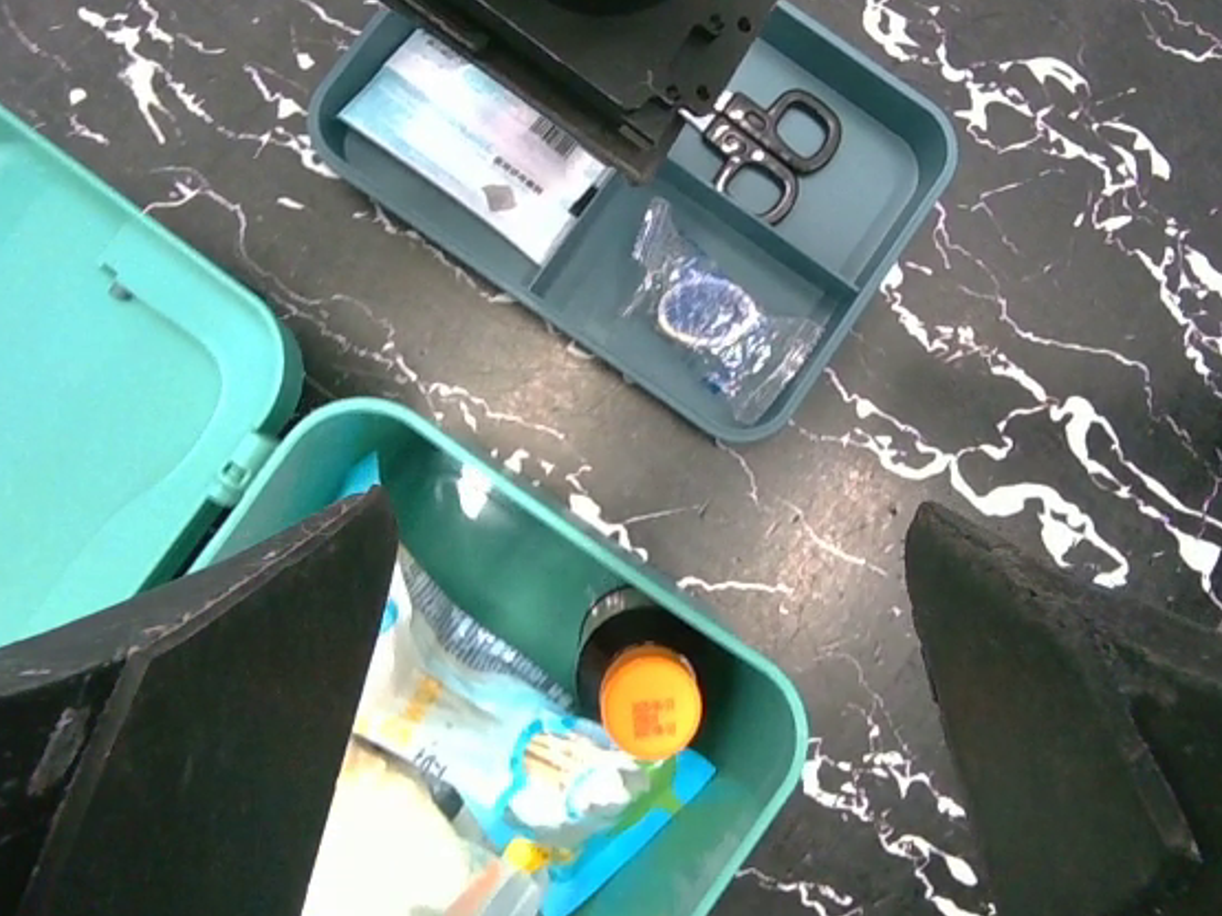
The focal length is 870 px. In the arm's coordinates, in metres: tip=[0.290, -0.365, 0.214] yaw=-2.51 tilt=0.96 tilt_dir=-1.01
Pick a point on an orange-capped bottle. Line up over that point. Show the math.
Orange-capped bottle: at (639, 685)
Spot straight below the gripper: (605, 496)
Error right in the picture ≈ 0.007 m
Error up in the picture ≈ -0.051 m
Picture right, in the arm's axes = (cos(yaw), sin(yaw)) = (cos(-2.51), sin(-2.51)) = (-0.807, -0.590)
Picture up, in the arm's axes = (-sin(yaw), cos(yaw)) = (0.590, -0.807)
Move = error right · picture right + error up · picture up = 0.007 · (-0.807, -0.590) + (-0.051) · (0.590, -0.807) = (-0.036, 0.037) m
New position = tip + move = (0.290, -0.365) + (-0.036, 0.037) = (0.254, -0.328) m
Distance to move = √((-0.036)² + 0.037²) = 0.052 m
Lined up before the move (within 0.02 m)? 0.052 ≥ 0.02, so no
